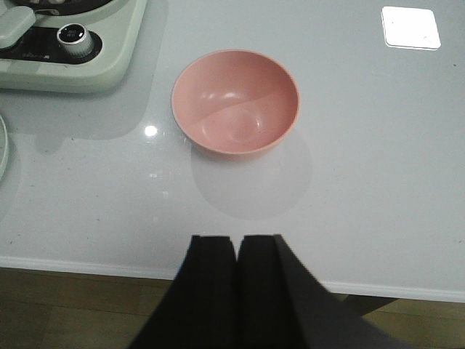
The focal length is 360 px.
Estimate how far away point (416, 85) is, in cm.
46.4
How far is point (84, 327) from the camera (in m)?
1.06
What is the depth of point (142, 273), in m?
0.35
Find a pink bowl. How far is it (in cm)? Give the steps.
Position in the image: (235, 98)
Edges: (171, 102), (298, 102)
Size in the image = 298 - 171 = 127 px
True size: about 13.5 cm
Distance from the camera = focal length * true size / size in the image = 360 * 13.5 / 127 = 38.3 cm
